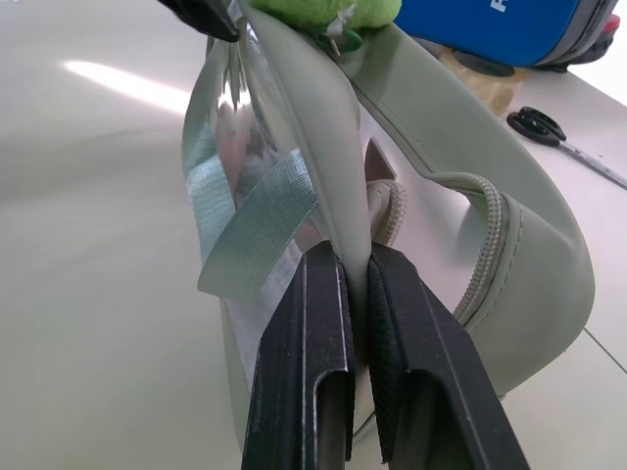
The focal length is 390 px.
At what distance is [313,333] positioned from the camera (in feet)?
0.203

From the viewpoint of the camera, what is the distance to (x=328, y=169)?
3.65 inches

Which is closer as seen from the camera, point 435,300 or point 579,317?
point 435,300

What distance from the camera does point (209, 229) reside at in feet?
0.572

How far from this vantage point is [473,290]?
8.9 cm

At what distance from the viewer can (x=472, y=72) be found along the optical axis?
0.463m

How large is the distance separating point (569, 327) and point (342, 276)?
6.6 centimetres

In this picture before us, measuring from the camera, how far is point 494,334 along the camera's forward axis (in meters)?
0.091

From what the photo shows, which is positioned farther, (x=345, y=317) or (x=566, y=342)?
(x=566, y=342)

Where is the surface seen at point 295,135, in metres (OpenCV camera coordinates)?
(-0.004, -0.027, 0.104)

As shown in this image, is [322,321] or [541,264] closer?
[322,321]

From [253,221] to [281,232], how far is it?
1.4 cm

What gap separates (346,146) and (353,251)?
0.031 metres

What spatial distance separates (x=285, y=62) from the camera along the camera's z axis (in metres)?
0.113

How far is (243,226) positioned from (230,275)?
20mm

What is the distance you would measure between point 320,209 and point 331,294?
1.07 inches

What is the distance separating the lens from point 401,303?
0.068 m

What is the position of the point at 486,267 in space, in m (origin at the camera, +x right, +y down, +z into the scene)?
(0.040, 0.008, 0.087)

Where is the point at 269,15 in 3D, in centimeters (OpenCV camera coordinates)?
(-1.5, -8.4, 14.7)

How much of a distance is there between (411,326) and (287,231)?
0.055 m

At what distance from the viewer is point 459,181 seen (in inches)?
4.57
